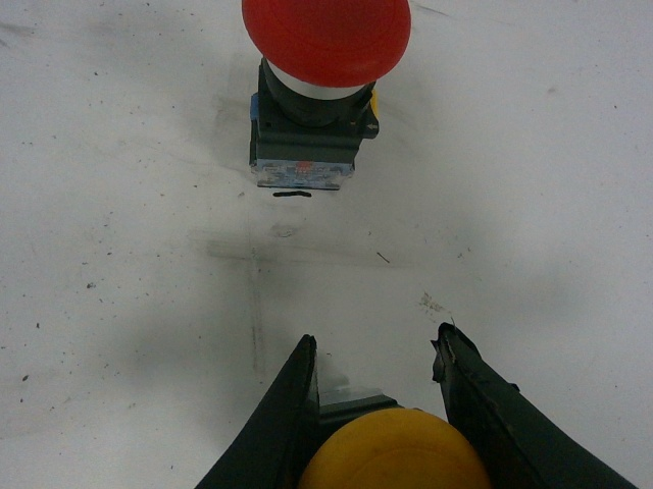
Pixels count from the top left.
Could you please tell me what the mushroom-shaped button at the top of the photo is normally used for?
Stopping a machine in an emergency
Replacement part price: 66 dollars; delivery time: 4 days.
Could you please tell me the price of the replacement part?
66 dollars
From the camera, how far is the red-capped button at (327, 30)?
~3 inches
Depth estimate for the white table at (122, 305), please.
~5 inches
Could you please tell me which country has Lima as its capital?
Lima is the capital of Peru.
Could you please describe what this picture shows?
A dark gripper is around a yellow-orange push button on a scuffed white surface, with a red mushroom-shaped push button lying further away.
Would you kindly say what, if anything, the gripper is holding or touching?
The gripper appears to be holding a button with a yellow-orange cap.
